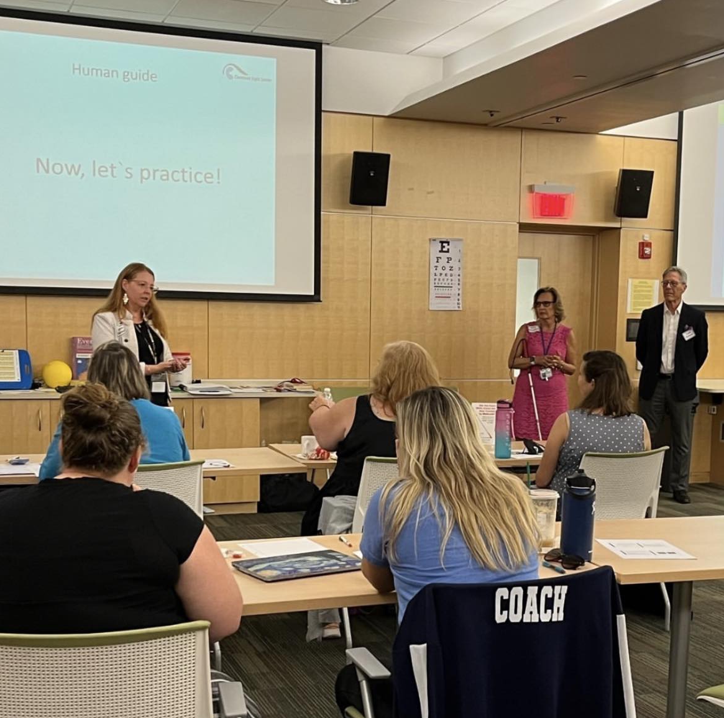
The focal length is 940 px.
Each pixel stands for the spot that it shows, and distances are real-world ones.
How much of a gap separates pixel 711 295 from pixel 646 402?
1.43m

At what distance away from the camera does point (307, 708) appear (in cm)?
351

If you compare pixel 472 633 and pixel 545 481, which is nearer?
pixel 472 633

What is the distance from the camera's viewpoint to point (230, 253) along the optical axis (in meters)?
7.03

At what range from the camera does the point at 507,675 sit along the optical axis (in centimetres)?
192

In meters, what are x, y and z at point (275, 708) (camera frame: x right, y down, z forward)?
(-0.32, 1.30, 3.50)

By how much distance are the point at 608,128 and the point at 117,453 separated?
670 cm

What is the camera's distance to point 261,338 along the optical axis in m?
7.19

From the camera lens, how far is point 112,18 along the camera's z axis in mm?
6697

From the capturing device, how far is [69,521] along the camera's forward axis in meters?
1.84

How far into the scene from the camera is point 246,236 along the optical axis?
7067 millimetres

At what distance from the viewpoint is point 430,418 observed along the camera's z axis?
2340mm

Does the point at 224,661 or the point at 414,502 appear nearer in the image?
the point at 414,502

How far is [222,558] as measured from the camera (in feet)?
6.66

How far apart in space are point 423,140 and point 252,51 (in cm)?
153

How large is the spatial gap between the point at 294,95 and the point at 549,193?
2.31 meters

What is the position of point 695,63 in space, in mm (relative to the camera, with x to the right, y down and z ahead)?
(2054, -1826, 5789)

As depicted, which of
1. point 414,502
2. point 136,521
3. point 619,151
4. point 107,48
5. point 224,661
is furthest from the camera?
point 619,151

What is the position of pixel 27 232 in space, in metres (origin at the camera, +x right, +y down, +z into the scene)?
(-2.31, -0.87, 6.48)

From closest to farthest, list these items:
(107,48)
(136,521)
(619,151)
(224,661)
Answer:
1. (136,521)
2. (224,661)
3. (107,48)
4. (619,151)

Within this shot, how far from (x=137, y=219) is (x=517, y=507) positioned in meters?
5.14

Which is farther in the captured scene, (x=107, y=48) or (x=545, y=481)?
(x=107, y=48)

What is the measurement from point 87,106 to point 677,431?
5.13 metres
